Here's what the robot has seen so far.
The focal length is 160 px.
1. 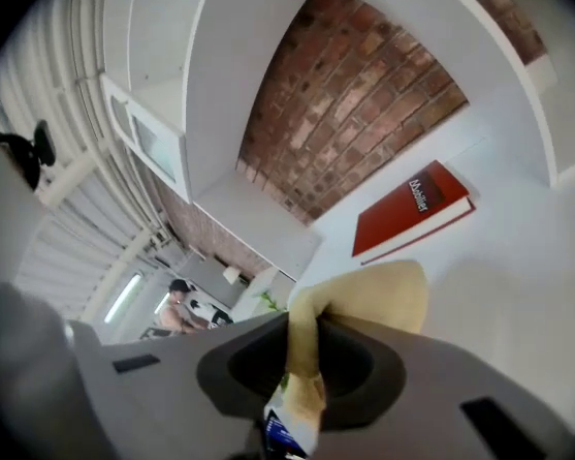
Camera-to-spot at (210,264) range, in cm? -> ~229.3 cm
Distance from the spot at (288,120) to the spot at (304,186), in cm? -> ~26.7 cm
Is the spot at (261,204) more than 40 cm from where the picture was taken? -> yes
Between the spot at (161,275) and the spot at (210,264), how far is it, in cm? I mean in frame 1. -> ~268.1 cm
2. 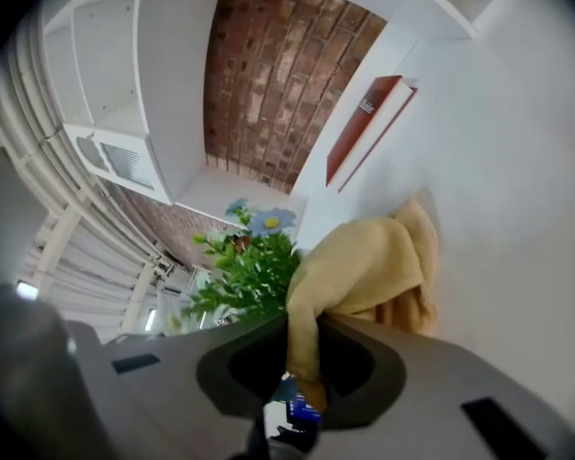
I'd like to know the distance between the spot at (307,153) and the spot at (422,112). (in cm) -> ~49.5 cm
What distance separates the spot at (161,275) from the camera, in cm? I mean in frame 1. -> ~359.1 cm
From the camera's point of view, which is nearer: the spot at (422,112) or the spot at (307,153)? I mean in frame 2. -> the spot at (422,112)
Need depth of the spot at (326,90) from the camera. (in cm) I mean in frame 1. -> ~35.2 cm
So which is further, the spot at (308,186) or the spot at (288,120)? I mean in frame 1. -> the spot at (308,186)
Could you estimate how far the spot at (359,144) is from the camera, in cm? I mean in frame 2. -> ~25.0 cm
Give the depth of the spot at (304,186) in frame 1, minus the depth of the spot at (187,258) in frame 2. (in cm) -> -210.7 cm
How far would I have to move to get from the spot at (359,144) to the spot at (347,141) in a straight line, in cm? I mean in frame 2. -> ~6.0 cm
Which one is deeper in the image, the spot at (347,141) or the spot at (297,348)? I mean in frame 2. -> the spot at (347,141)
